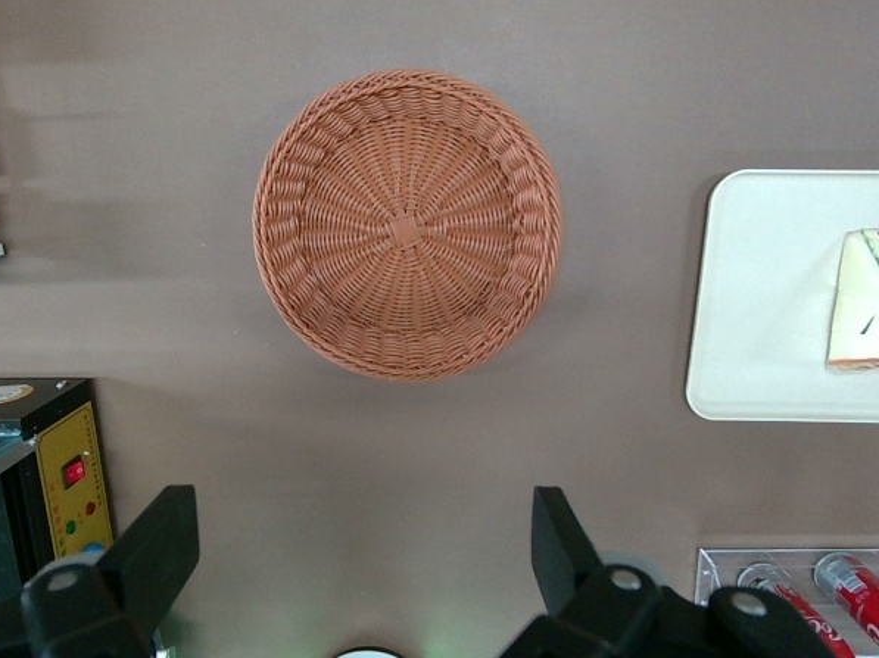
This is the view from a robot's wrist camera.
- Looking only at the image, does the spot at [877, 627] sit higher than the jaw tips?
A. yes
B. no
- B
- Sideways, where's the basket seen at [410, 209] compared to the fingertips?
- Right 0.013 metres
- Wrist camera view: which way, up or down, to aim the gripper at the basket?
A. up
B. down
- A
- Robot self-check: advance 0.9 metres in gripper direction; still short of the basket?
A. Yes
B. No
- B
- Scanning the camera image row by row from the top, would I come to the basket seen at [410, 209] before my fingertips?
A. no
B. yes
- B
